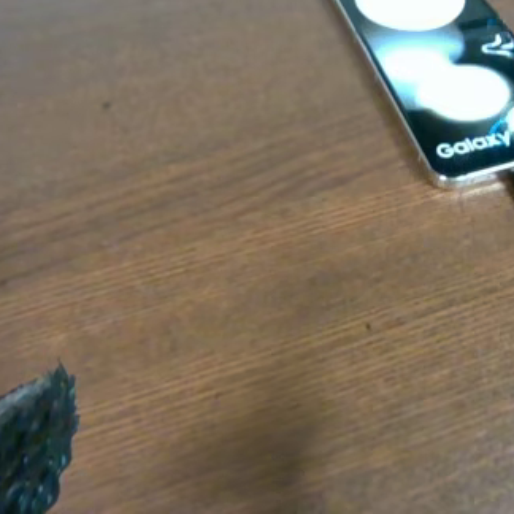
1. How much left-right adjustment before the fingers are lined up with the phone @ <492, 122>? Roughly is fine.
It comes to 7 cm to the right.
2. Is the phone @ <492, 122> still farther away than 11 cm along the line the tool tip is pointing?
Yes.
